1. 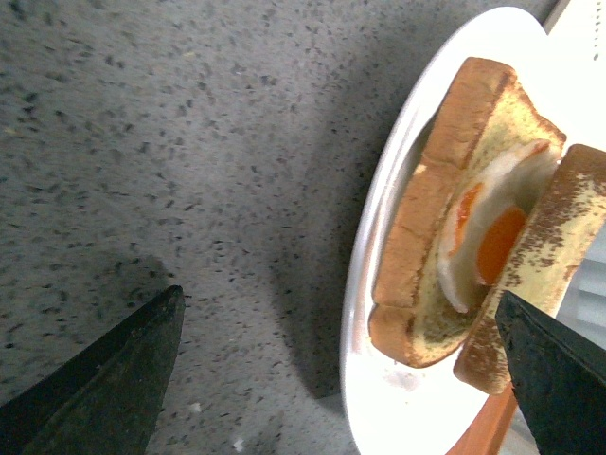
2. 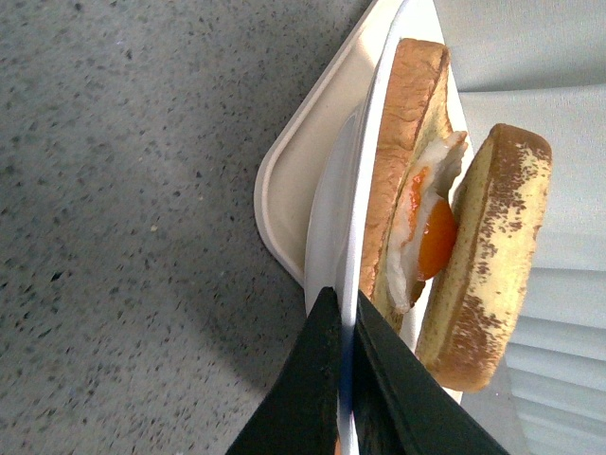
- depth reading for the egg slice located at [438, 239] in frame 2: 138mm
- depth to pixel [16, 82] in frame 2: 104mm
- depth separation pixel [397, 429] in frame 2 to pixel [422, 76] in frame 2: 74mm
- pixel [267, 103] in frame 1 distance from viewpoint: 113mm
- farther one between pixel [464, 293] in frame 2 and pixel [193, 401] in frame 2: pixel [193, 401] in frame 2
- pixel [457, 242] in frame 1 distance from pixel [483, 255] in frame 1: 14mm
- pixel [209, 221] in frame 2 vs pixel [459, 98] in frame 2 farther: pixel [459, 98] in frame 2
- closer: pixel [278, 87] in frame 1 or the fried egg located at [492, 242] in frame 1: pixel [278, 87] in frame 1
